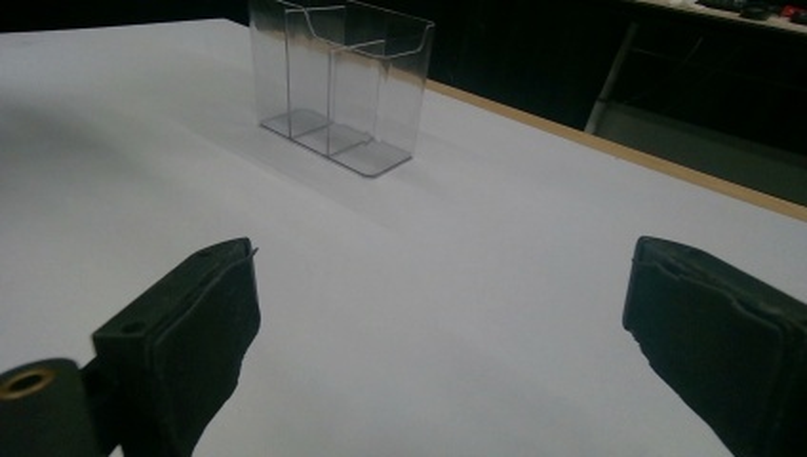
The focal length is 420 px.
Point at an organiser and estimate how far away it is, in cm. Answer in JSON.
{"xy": [339, 52], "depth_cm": 26.8}
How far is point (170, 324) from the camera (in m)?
0.060
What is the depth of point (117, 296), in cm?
18.8
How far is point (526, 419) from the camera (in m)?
0.168
